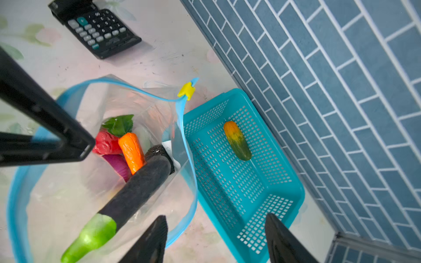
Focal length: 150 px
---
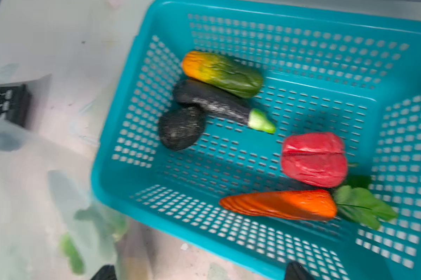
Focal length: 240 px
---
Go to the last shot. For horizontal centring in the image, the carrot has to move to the left.
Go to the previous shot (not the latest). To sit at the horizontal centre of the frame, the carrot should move right.
